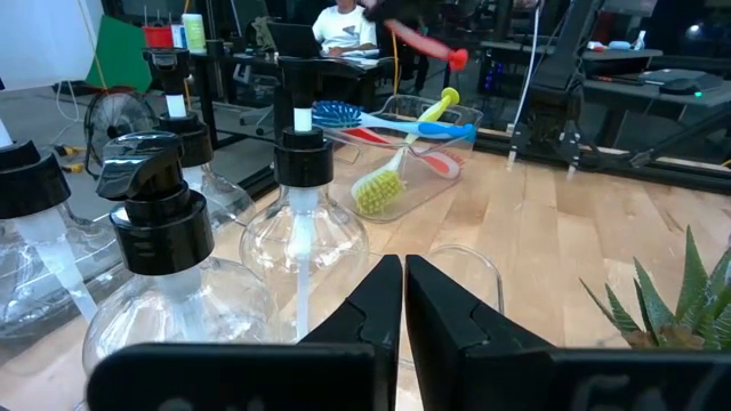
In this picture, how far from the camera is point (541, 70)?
65.0 centimeters
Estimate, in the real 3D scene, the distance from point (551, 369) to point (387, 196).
46.5 centimeters
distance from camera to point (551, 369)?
3.6 centimeters
